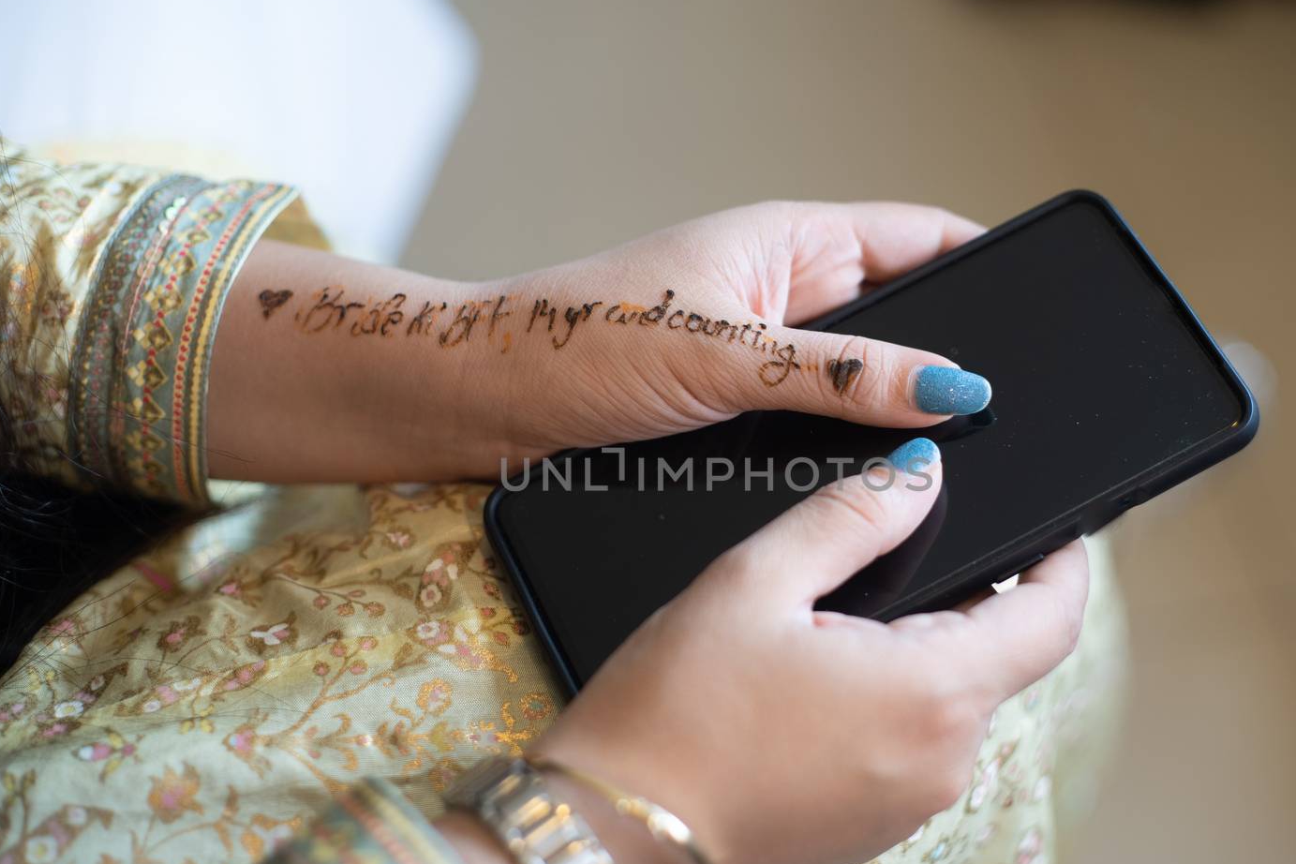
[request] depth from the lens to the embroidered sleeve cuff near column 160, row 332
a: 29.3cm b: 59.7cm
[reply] a
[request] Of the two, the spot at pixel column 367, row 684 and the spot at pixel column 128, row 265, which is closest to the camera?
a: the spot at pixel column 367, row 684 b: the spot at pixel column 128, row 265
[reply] a
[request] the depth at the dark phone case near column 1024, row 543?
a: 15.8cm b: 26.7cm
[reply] b
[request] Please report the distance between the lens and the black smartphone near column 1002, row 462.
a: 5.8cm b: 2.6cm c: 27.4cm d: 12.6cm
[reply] c
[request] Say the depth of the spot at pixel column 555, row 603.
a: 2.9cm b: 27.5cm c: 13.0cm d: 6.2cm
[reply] b
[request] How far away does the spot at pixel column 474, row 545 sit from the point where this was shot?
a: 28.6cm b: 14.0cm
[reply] a
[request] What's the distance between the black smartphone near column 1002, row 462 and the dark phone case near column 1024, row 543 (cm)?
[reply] 1.8cm.
